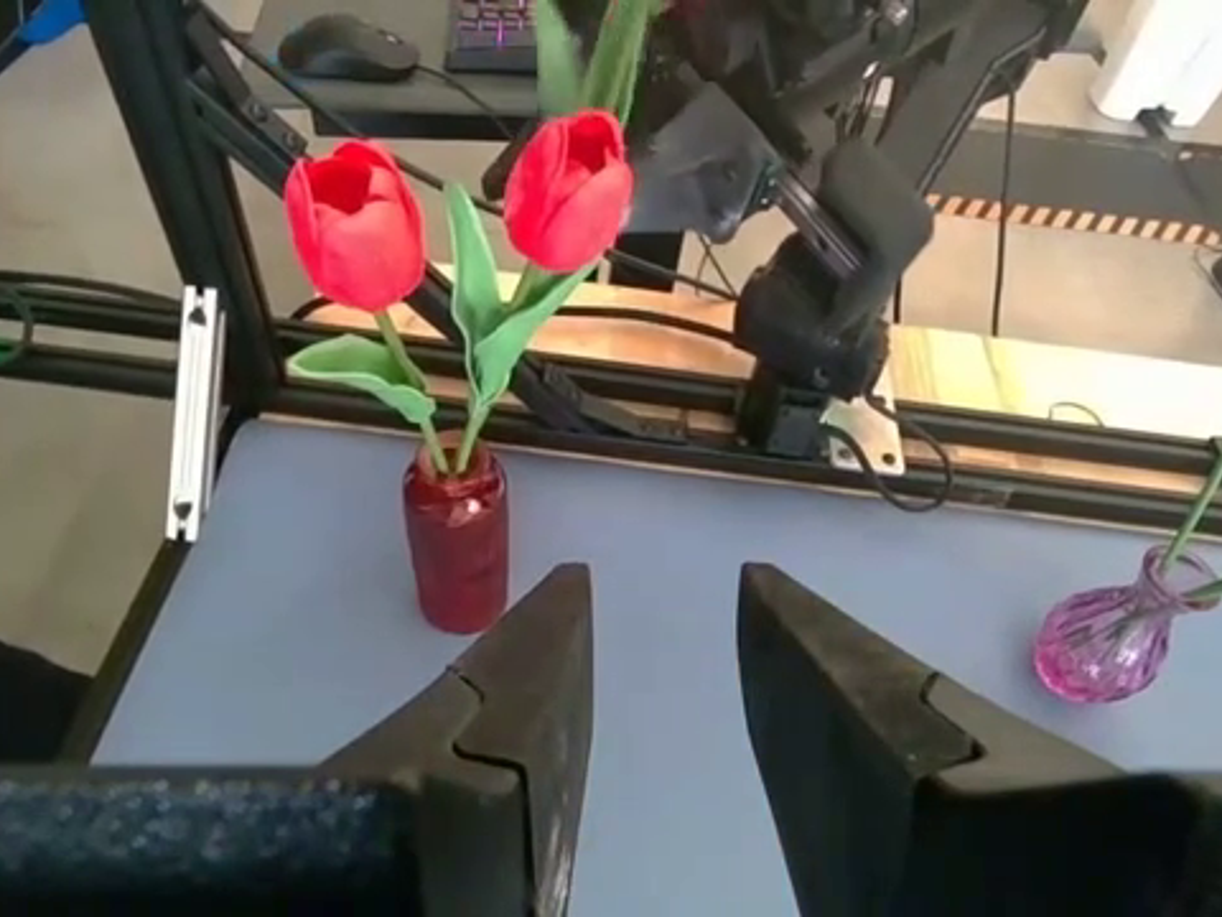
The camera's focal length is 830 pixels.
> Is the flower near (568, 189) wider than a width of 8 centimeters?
no
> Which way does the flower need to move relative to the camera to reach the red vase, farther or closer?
farther
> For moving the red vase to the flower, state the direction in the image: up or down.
up
